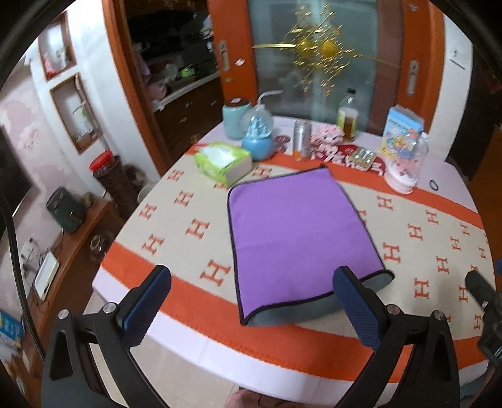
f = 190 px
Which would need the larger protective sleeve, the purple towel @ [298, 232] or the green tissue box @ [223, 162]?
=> The purple towel.
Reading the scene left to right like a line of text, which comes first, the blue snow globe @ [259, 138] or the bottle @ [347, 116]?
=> The blue snow globe.
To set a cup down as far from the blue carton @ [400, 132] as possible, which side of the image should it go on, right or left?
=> Left.
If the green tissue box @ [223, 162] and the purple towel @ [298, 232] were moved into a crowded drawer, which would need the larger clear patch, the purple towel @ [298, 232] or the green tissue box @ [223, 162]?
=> The purple towel.
